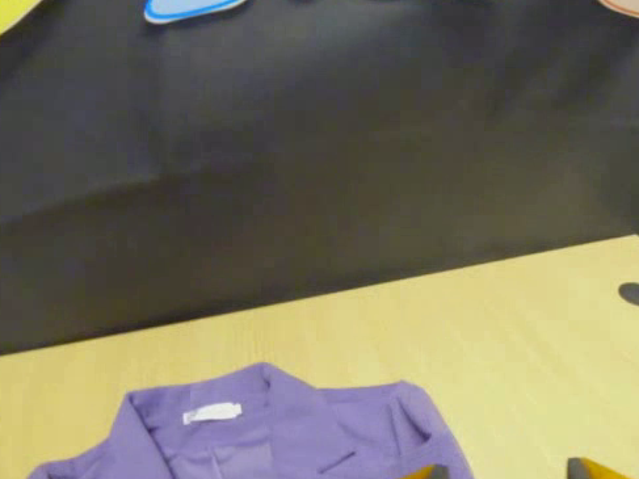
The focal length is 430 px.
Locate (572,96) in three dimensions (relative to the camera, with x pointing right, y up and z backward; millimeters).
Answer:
(310, 228, -452)

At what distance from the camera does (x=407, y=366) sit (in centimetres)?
38.4

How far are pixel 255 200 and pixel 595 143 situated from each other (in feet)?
1.526

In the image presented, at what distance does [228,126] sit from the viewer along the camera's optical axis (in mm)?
441

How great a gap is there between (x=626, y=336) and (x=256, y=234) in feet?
1.469

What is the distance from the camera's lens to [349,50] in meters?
0.415

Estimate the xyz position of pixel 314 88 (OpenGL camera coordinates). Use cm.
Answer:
(-1.9, 18.1, -43.2)

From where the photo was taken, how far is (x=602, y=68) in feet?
1.414

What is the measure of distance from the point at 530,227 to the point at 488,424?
362 mm

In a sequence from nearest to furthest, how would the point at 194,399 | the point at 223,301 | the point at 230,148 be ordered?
the point at 194,399, the point at 230,148, the point at 223,301

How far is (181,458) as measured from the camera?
29.4 cm

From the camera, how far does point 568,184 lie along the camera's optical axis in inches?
20.37

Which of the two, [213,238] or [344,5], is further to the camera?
[213,238]

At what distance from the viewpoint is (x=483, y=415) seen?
310 mm

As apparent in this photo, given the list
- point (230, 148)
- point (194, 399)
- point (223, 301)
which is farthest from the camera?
point (223, 301)

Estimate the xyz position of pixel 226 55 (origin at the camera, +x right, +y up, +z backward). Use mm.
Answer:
(-120, 213, -404)

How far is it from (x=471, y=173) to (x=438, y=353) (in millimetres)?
259

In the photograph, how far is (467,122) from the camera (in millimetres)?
464

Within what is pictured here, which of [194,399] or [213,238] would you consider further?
[213,238]

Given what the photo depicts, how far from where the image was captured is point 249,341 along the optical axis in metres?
0.463

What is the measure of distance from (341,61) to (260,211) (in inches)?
8.15

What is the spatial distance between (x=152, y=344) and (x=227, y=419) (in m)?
0.178

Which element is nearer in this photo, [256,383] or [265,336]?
[256,383]
